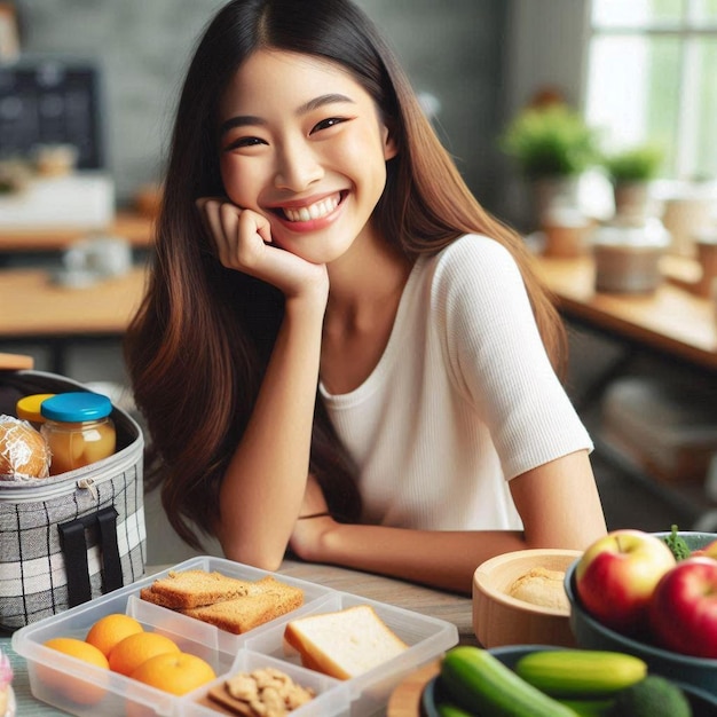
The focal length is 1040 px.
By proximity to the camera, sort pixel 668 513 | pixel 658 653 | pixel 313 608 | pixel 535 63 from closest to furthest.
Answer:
pixel 658 653 → pixel 313 608 → pixel 668 513 → pixel 535 63

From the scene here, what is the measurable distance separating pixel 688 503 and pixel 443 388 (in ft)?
5.58

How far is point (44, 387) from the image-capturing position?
1177 mm

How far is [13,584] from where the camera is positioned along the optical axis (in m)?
0.94

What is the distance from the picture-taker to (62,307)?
289 centimetres

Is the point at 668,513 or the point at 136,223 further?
the point at 136,223

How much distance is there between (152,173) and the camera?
509 centimetres

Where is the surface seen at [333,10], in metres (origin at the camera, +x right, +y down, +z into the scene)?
(-0.03, -0.41, 1.23)

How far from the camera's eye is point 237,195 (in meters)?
1.25

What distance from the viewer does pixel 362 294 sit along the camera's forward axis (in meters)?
1.43

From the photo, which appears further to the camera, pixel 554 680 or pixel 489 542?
pixel 489 542

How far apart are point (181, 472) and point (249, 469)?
4.6 inches

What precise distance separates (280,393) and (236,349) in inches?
5.6

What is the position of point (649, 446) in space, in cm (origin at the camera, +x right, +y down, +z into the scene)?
(79, 24, 282)

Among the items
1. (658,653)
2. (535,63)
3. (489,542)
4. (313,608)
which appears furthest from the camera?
(535,63)

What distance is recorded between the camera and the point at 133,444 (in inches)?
39.9

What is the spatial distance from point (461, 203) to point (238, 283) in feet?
1.03

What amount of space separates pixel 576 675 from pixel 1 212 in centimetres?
411

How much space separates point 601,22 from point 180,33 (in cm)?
198

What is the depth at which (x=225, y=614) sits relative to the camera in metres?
0.89

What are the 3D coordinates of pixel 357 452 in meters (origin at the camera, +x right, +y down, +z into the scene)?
(0.00, 0.13, 1.44)

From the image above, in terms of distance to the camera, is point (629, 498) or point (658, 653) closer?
point (658, 653)

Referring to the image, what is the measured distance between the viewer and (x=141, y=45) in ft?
16.0
